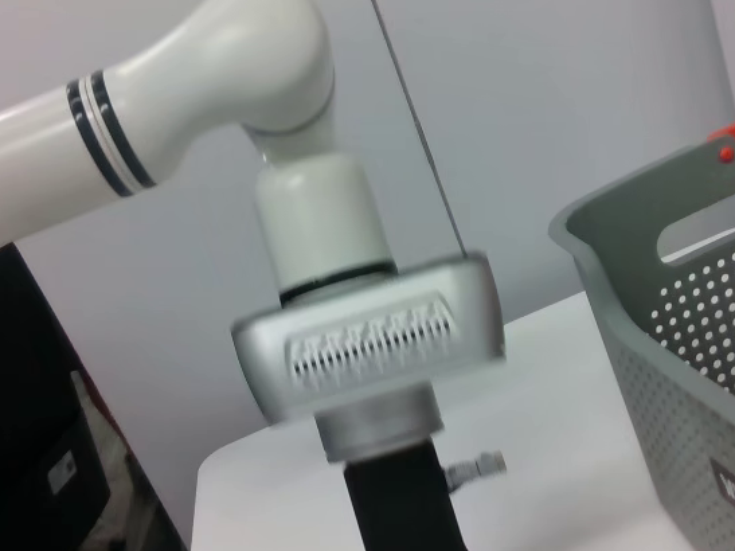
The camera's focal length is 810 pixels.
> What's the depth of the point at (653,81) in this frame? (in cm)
77.1
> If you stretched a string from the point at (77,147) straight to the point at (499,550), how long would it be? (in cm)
34.8
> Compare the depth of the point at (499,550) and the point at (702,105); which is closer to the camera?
point at (499,550)
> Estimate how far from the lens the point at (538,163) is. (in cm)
78.7
